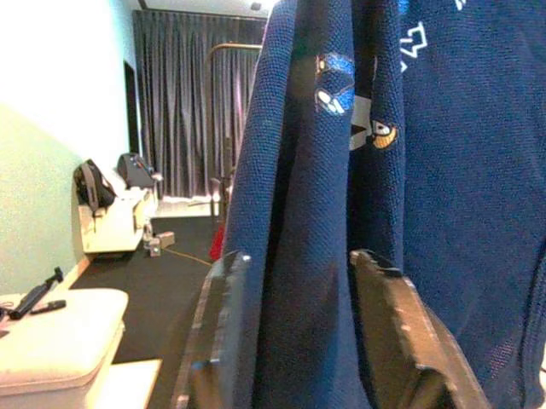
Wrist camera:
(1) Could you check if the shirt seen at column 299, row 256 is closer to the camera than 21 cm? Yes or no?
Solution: yes
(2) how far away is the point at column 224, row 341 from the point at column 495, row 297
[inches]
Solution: 5.0 in
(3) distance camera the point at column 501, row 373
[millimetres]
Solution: 146 mm
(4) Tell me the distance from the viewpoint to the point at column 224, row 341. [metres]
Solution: 0.067 m
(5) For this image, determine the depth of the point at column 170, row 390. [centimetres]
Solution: 6.2 cm
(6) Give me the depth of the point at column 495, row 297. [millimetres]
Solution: 142 mm
